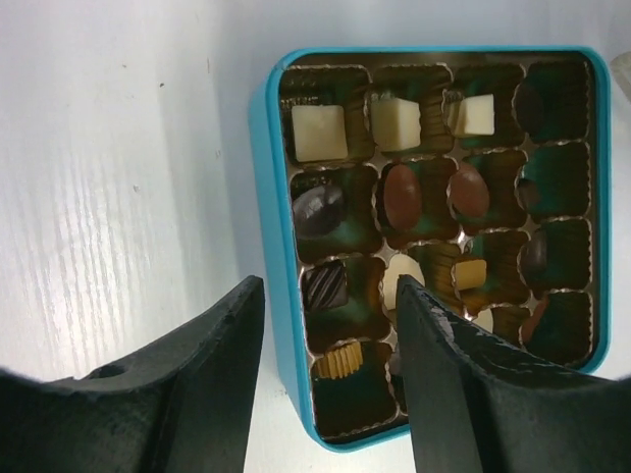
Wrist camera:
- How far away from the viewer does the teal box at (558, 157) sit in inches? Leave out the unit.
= 9.5
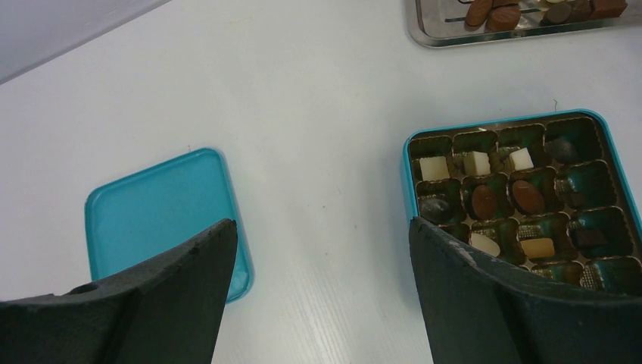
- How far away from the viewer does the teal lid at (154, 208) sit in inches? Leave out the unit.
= 15.7
